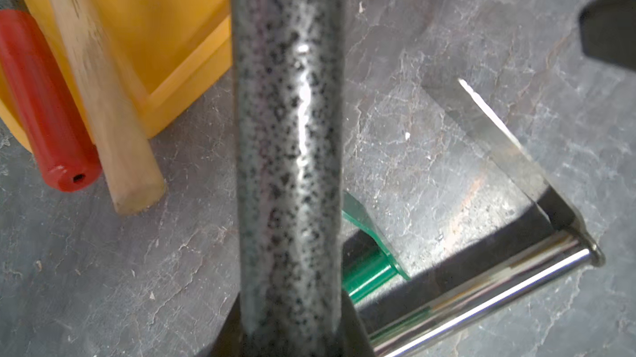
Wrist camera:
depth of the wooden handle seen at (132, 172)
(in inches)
Roughly 5.8 in from the viewpoint.
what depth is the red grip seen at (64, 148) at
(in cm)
The depth is 15.6 cm.
